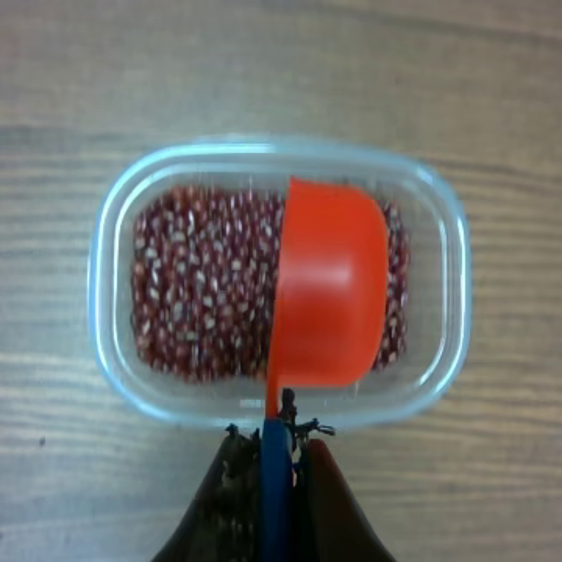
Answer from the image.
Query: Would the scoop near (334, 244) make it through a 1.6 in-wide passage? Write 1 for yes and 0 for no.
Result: 1
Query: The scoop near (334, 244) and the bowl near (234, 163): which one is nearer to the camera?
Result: The scoop
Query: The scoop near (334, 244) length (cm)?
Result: 5.5 cm
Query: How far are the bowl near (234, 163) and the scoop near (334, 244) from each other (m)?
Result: 0.098 m
